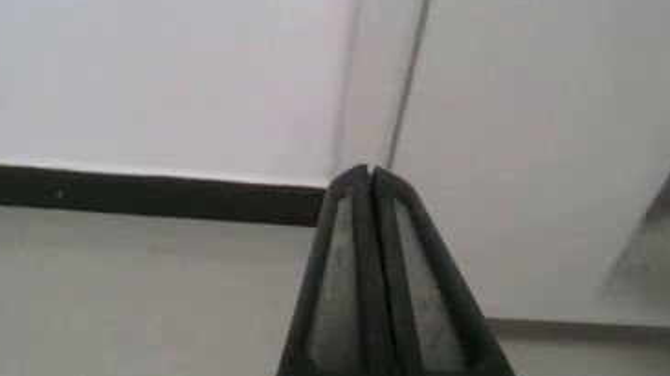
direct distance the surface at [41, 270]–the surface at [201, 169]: 20 centimetres
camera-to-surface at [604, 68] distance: 36 centimetres
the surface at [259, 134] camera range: 63 centimetres
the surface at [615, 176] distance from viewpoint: 42 centimetres
